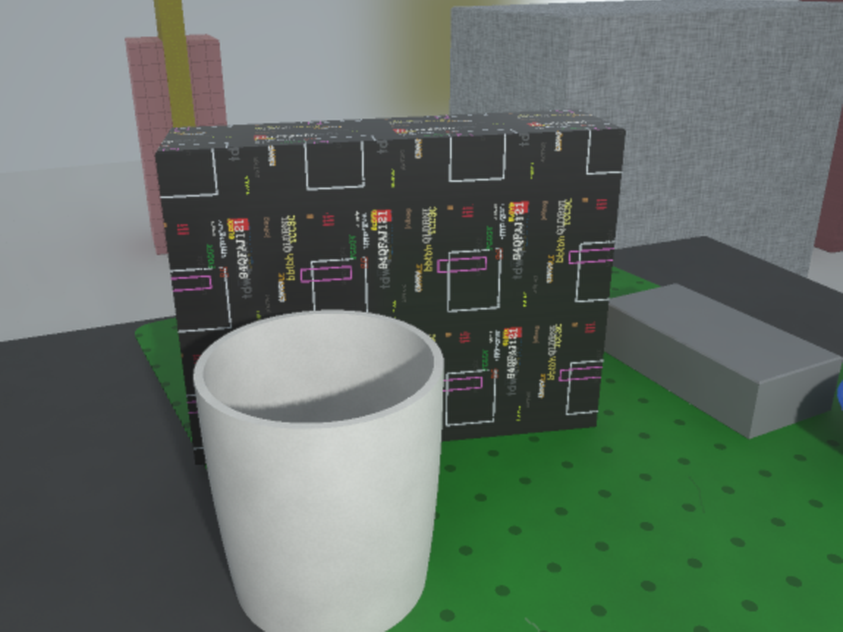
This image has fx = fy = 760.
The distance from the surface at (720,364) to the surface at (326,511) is 211 mm.
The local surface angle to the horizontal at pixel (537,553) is 0 deg.
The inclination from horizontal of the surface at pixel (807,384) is 90 deg.
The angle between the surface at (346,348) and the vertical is 1 deg.
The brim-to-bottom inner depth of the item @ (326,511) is 78 mm.
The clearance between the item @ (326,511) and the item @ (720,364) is 155 mm.
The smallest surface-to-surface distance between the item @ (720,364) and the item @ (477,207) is 38 mm.
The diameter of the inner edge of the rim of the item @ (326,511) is 70 mm.
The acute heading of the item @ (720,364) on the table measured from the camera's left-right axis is 62 deg.
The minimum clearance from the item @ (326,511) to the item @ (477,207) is 8 mm.
